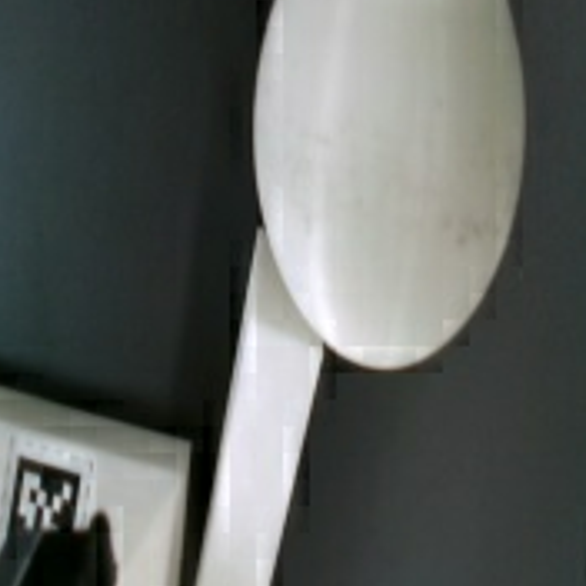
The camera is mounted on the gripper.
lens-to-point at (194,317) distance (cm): 17.4
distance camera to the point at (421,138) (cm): 9.3
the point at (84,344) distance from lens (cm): 17.8
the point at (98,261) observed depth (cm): 16.9
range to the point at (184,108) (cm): 15.4
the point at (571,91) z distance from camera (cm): 14.9
